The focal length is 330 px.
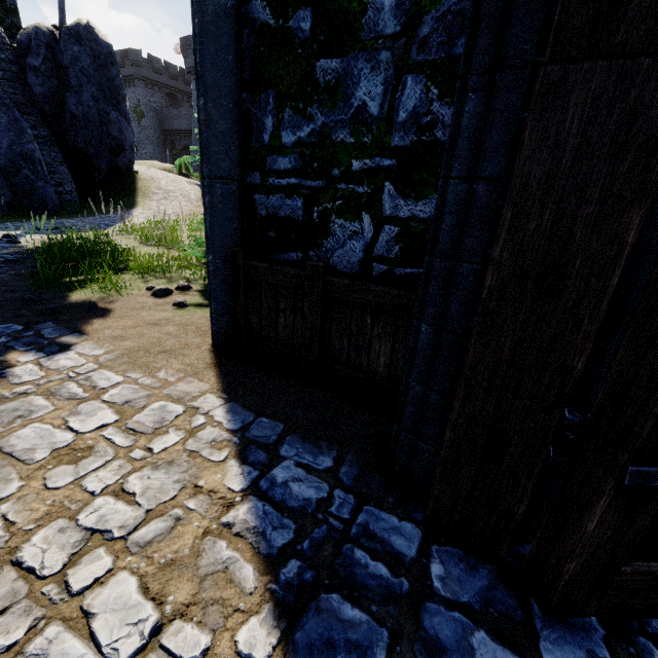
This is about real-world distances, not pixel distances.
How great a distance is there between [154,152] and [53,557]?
192ft

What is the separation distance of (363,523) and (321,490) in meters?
0.32

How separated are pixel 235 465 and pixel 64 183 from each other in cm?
2188

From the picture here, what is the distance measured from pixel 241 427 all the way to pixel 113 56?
79.5ft

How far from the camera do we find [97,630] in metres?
1.34

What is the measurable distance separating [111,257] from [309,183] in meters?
6.02

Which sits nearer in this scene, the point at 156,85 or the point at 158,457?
the point at 158,457

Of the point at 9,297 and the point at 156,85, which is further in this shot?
the point at 156,85

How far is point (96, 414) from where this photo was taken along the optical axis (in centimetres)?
256

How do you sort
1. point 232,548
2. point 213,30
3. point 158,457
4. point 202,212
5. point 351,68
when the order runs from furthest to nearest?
point 202,212 → point 213,30 → point 351,68 → point 158,457 → point 232,548

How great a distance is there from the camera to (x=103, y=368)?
3.20 meters

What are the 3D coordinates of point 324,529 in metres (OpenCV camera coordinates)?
(-0.03, 1.12, 1.83)

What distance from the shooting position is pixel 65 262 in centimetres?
693

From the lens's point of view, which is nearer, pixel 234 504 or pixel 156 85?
pixel 234 504

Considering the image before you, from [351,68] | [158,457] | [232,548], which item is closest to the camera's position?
[232,548]

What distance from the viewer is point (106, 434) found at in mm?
2379

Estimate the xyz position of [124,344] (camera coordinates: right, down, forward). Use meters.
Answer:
(-2.29, 0.18, 3.69)

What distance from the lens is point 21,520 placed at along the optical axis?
1.74 meters

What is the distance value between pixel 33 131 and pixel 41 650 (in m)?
22.7

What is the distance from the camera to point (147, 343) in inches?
148

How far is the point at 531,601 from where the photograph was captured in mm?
1567

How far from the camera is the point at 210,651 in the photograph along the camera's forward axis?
131 centimetres

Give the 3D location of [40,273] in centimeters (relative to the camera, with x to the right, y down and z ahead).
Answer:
(-452, -86, 516)
